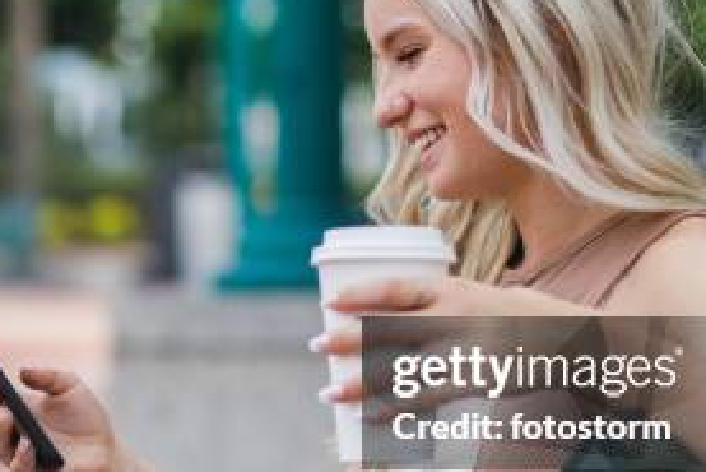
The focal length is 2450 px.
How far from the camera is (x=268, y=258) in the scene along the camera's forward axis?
277 inches

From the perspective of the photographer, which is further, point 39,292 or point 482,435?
point 39,292

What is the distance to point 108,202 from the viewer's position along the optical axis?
1453 inches

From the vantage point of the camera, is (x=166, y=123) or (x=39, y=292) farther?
(x=166, y=123)

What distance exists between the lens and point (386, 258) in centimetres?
163

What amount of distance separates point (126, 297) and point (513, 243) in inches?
176

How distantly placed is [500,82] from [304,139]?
529 cm

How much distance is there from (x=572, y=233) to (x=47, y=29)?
39.4 m

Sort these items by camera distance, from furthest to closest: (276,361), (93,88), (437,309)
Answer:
1. (93,88)
2. (276,361)
3. (437,309)

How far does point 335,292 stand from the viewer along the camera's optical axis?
1631mm

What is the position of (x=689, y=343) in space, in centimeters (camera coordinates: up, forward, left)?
(-8, 183, -25)

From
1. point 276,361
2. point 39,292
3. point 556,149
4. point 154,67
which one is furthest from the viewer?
point 154,67

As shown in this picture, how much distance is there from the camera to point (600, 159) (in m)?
1.98

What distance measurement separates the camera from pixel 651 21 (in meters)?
2.00

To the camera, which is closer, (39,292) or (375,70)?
(375,70)

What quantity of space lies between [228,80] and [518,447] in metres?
10.9

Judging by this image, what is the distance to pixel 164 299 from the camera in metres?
6.69

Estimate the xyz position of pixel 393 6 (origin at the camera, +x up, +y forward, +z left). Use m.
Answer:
(0.19, 2.06, -0.03)

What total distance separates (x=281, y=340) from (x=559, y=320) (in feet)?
16.3

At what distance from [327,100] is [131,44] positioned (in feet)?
118

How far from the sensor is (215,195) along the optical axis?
21433 mm

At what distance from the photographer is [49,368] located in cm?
207

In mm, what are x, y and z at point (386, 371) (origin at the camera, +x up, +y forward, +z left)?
(-91, 1644, -22)
